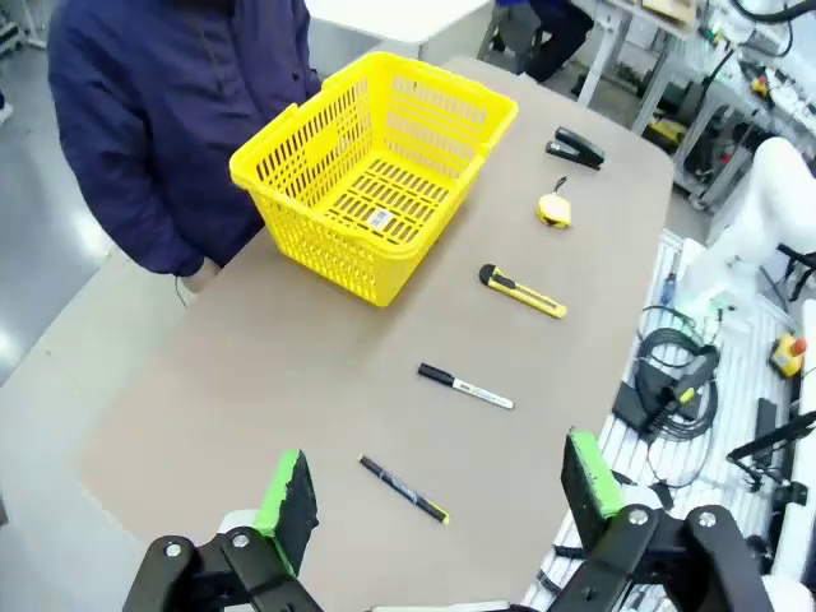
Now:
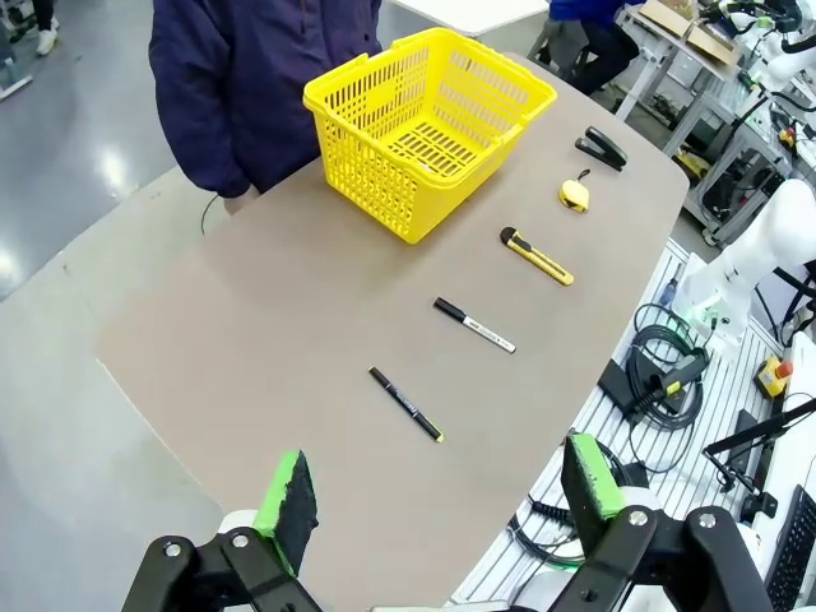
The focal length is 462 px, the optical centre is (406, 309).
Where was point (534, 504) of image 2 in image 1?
[558, 549]
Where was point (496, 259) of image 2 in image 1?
[479, 304]
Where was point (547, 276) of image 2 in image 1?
[537, 312]
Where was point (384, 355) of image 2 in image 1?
[373, 439]
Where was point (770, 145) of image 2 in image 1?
[744, 99]
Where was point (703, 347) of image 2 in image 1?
[712, 343]
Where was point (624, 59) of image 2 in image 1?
[579, 33]
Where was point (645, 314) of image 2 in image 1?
[647, 318]
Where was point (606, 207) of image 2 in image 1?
[589, 216]
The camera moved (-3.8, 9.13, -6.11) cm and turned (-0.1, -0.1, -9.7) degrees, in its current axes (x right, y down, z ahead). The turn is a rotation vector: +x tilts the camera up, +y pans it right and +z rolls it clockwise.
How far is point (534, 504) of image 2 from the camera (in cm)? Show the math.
Same point in image 1: (558, 549)
Lens distortion: too large to triangulate
Depth by eye ≈ 69.5 cm
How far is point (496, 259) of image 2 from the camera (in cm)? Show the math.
Same point in image 1: (479, 304)
Lens distortion: small
Without the rotation = (479, 304) rotated by (0.1, 0.1, 9.7) degrees = (480, 316)
Shift in y = 316 - 259 = 57 px
Pixels from centre = 316 - 309 = 7 px
Depth = (focal length · move down - pixels from centre · move ahead) / shift = (462 · 9.13 - 7 · (-6.11)) / 57 = (4218.06 - (-42.77)) / 57 = 4260.83 / 57 = 74.8 cm
